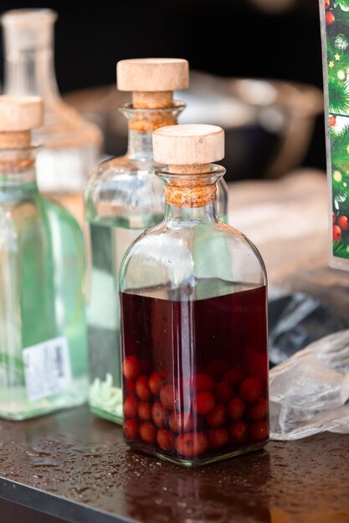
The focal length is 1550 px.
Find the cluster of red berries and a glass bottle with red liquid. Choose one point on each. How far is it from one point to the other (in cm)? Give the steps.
Cluster of red berries: at (192, 411), depth: about 90.9 cm
Glass bottle with red liquid: at (192, 317), depth: about 90.5 cm
Difference across the image: about 5.5 cm
Depth difference = 90.9 - 90.5 = 0.4 cm
Straight-line distance = sqrt(difference across the image^2 + depth difference^2) = sqrt(5.5^2 + 0.4^2) = 5.5 cm
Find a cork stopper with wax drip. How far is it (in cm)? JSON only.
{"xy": [189, 162], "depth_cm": 89.9}
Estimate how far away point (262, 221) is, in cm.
141.4
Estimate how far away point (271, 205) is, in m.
1.495
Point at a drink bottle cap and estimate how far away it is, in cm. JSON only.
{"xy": [188, 144], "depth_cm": 89.7}
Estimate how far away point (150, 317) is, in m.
0.925
